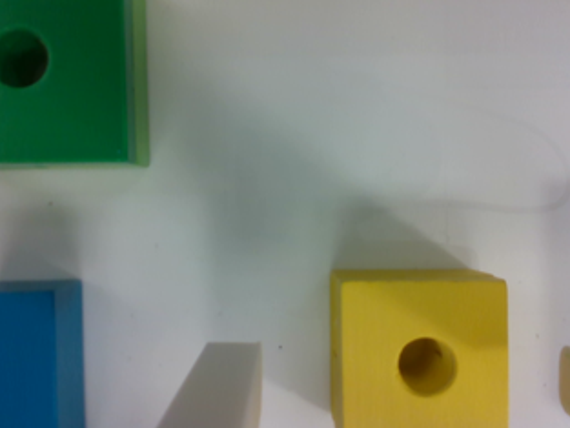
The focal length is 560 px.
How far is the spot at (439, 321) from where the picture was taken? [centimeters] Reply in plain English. Roughly 16.7 cm.
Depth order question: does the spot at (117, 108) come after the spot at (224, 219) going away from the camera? No
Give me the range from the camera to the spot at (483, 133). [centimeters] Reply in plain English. 19.4 cm from the camera.
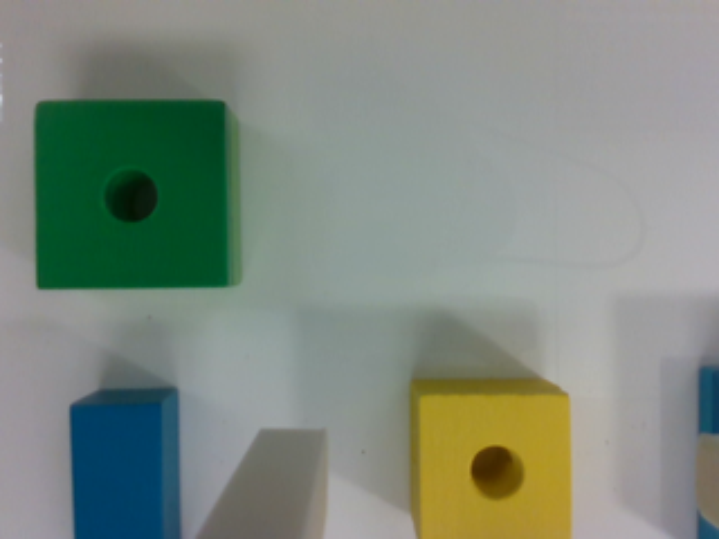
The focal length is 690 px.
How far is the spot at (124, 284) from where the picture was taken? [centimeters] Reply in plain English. Roughly 22.2 cm.
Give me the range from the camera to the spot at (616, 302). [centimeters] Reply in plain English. 25.5 cm from the camera.
